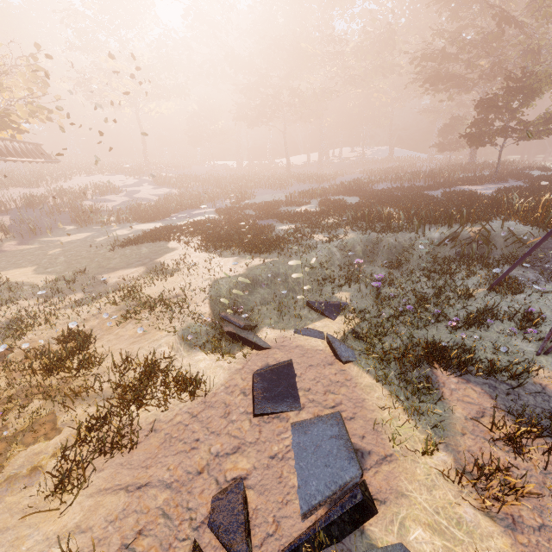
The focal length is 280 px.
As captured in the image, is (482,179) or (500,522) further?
(482,179)

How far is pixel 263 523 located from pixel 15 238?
28.4 metres

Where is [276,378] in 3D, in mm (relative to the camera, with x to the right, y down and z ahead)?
(11, 2604, 7031)

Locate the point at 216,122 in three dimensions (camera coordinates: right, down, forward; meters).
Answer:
(-12.09, -31.05, 55.66)

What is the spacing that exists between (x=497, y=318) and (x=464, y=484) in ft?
18.1

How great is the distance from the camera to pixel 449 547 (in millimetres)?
3812

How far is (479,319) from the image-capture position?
26.2ft

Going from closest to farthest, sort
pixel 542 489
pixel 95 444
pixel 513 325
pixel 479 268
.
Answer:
pixel 542 489
pixel 95 444
pixel 513 325
pixel 479 268

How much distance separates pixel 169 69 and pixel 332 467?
55.5 meters

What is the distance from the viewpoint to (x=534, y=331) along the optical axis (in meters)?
7.19

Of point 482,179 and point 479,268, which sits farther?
point 482,179

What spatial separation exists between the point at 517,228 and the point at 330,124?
2853 inches

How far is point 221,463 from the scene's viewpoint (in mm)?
5215

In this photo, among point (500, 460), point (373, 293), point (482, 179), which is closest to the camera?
point (500, 460)

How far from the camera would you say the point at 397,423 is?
5293 millimetres

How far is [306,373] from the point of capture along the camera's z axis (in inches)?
281

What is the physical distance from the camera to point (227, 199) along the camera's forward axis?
3659 cm

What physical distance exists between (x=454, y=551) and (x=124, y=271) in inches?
609

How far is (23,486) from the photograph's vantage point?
4867mm

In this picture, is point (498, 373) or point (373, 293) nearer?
point (498, 373)

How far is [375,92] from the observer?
58781 mm

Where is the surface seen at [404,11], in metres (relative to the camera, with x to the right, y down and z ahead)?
(24.26, -50.08, 52.28)

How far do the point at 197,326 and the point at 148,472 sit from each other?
4468 millimetres
